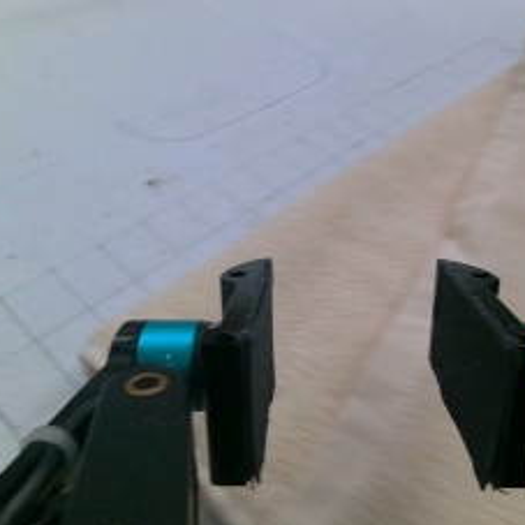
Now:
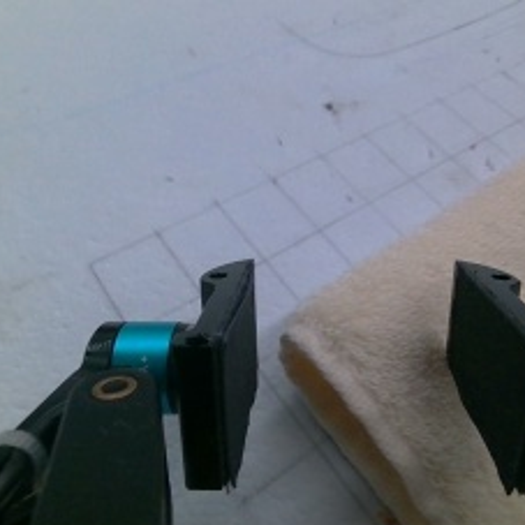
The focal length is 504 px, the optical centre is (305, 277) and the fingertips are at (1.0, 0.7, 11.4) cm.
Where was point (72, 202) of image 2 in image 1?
out of view
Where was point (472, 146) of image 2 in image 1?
[268, 199]
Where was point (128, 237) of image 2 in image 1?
out of view
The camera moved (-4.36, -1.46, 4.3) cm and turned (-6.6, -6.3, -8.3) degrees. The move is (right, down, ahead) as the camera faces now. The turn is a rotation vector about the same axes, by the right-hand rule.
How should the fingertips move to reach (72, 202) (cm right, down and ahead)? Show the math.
Same point in image 1: out of view, so can't triangulate
Depth ≈ 14.2 cm
Right of the camera = (x - centre x) · depth / focal length = (72 - 305) · 14.2 / 504 = -6.6 cm
Down from the camera = (y - centre y) · depth / focal length = (202 - 277) · 14.2 / 504 = -2.1 cm
From the fingertips = (right, down, depth) - fingertips = (-6.6, -2.1, 14.2) - (1.0, 0.7, 11.4) = (-7.6, -2.8, 2.8) cm
Between the fingers? no
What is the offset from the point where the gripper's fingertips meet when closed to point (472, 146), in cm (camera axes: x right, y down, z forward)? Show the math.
Same point in image 1: (268, 199)
Lens distortion: small
Corrected for the turn = (268, 199) rotated by (6.6, 6.3, 8.3) degrees = (339, 138)
Shift in x = 339 - 472 = -133 px
Pixels from centre = 339 - 305 = 34 px
Depth = (focal length · move right - pixels from centre · move ahead) / shift = (504 · (-4.36) - 34 · 4.3) / (-133) = (-2197.44 - 146.2) / (-133) = -2343.64 / (-133) = 17.6 cm
Right of the camera = (x - centre x) · depth / focal length = (472 - 305) · 17.6 / 504 = 5.8 cm
Down from the camera = (y - centre y) · depth / focal length = (146 - 277) · 17.6 / 504 = -4.6 cm
From the fingertips = (right, down, depth) - fingertips = (5.8, -4.6, 17.6) - (1.0, 0.7, 11.4) = (4.8, -5.3, 6.2) cm
Between the fingers? no
